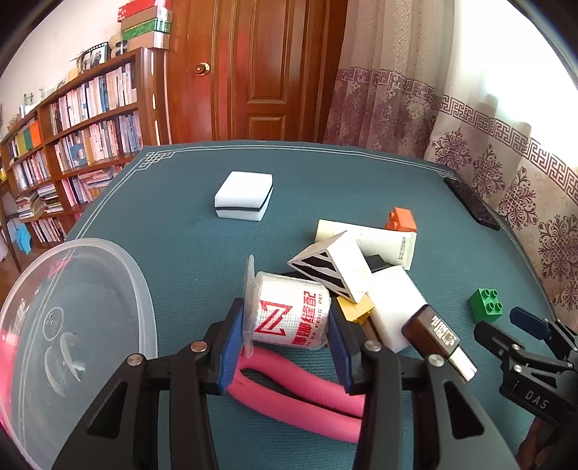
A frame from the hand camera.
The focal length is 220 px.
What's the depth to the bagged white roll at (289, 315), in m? It's about 0.104 metres away.
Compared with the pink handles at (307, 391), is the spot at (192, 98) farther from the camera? Yes.
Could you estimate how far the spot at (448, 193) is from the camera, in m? The spot at (448, 193) sits about 0.339 metres away.
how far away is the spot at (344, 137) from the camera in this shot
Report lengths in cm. Maybe 63.5 centimetres.
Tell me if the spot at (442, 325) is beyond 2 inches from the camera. Yes.
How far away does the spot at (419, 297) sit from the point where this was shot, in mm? About 140 millimetres from the camera.
